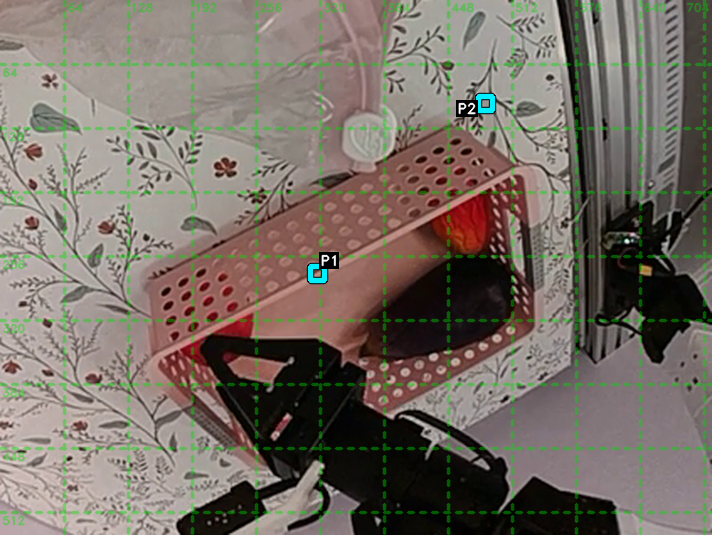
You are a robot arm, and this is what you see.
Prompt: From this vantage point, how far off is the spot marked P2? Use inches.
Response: 16.9 inches.

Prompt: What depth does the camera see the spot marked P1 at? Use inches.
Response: 14.1 inches.

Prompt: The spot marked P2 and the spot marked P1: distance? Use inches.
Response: 7.7 inches.

